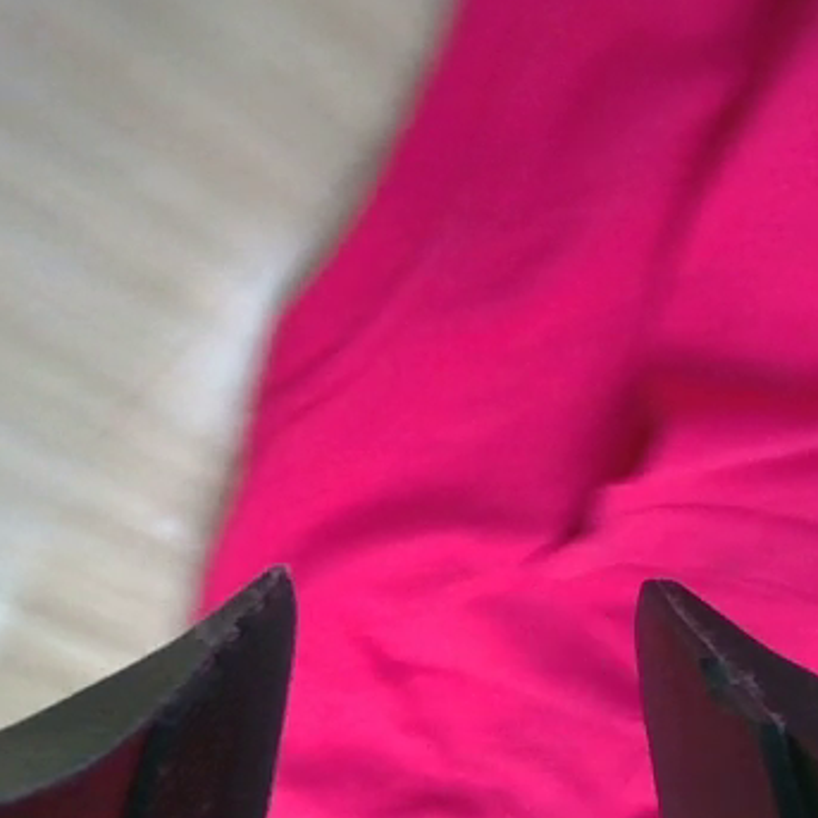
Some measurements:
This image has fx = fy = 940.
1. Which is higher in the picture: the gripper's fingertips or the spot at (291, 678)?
the gripper's fingertips
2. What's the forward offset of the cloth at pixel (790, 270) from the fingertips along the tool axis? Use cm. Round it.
10 centimetres
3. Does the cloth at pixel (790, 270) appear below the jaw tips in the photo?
no
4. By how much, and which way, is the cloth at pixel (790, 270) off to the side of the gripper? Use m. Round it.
0.08 metres to the right
